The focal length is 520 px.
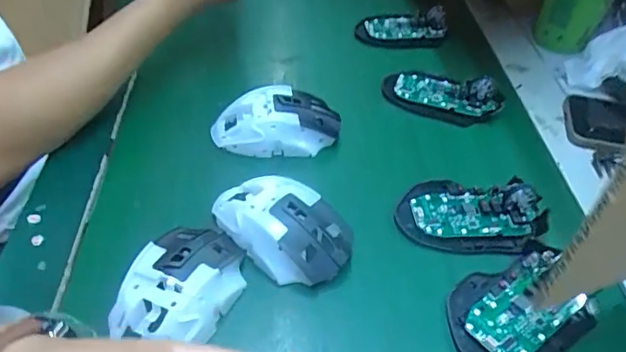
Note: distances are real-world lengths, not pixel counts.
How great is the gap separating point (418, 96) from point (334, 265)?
0.235 m

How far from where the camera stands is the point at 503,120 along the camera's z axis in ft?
1.702

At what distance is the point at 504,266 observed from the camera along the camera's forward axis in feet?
1.283

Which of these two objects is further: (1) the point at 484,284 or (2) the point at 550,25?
(2) the point at 550,25

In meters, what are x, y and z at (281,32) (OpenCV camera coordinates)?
(-0.044, -0.196, 0.717)

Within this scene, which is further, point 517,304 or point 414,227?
point 414,227

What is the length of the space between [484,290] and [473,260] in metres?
0.028

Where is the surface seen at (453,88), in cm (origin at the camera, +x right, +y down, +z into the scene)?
(14.2, -8.9, 53.7)

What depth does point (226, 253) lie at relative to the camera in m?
0.364

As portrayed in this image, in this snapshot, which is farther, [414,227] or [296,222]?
[414,227]

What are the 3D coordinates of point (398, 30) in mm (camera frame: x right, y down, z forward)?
(100, -172, 627)

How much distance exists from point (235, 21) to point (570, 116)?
0.381 metres

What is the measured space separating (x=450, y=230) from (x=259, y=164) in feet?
0.591

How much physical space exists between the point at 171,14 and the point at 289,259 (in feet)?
1.037

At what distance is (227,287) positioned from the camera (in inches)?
13.65

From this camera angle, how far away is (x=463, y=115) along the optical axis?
1.715 ft

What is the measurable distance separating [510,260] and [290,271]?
0.166m

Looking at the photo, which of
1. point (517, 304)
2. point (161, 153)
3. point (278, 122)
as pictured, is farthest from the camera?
point (161, 153)

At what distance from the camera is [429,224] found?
41.0cm

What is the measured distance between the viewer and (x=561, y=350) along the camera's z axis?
1.133 feet

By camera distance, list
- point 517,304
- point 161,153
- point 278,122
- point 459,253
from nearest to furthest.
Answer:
point 517,304 < point 459,253 < point 278,122 < point 161,153

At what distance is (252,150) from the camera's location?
460mm

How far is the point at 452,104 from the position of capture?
524mm
